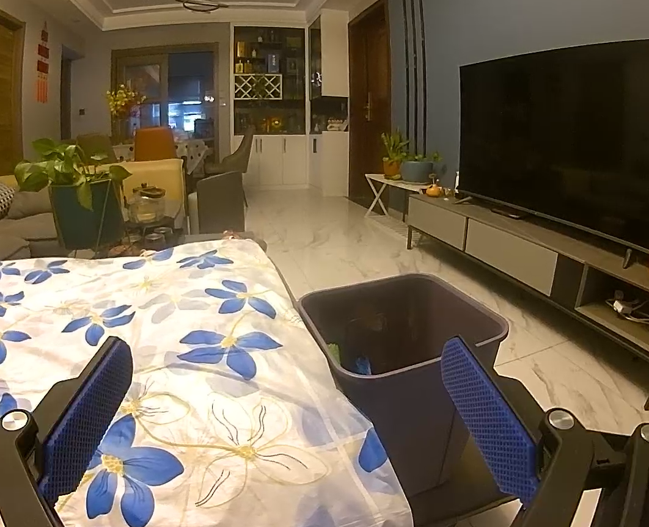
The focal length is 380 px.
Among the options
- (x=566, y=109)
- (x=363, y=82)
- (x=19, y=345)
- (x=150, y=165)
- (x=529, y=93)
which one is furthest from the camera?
(x=363, y=82)

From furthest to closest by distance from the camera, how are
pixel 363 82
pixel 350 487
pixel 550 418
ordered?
pixel 363 82
pixel 350 487
pixel 550 418

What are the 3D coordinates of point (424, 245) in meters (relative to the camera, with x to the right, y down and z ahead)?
(0.721, -0.126, 2.666)

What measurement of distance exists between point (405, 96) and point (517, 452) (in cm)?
347.8

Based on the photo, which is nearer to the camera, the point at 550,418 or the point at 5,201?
the point at 550,418

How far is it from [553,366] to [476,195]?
1.261 metres

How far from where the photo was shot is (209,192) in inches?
86.34

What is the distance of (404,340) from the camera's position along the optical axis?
628mm

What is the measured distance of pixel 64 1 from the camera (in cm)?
251.3

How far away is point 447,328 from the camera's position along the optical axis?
22.22 inches

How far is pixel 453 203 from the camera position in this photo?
221.1cm

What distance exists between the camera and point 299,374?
349mm

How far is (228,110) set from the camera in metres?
4.682

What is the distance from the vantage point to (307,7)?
4162 millimetres

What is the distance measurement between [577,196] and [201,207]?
2041 mm

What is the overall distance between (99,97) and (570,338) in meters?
5.696

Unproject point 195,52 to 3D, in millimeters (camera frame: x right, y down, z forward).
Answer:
(-1720, -2884, 4373)

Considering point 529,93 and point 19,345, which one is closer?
point 19,345

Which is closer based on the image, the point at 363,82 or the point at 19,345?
the point at 19,345

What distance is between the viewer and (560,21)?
1.347 metres

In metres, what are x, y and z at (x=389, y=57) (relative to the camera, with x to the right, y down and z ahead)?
(0.697, -2.049, 3.363)

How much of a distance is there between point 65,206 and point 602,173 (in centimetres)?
188.7

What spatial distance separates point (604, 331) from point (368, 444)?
50.67 inches
